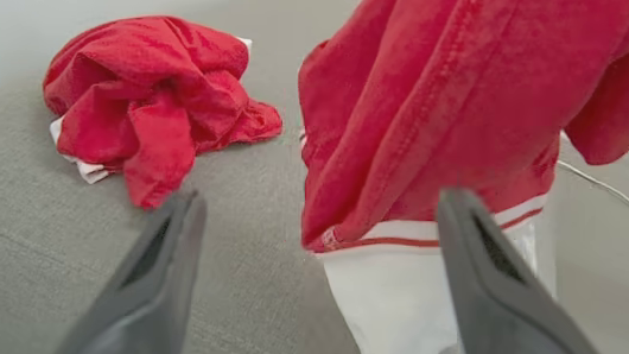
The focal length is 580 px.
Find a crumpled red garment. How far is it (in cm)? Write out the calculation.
Location: (146, 87)
Endpoints: (60, 154), (246, 45)
Span in pixels = √((246 − 60)² + (154 − 45)²) = 216 px
Actual span ≈ 17.5 cm
Depth = focal length × actual span / span in pixels = 580 × 17.5 / 216 = 47.0 cm
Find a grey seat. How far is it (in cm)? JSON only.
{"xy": [20, 217], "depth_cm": 40.8}
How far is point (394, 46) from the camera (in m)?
0.223
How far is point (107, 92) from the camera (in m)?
0.429
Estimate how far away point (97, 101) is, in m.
0.428
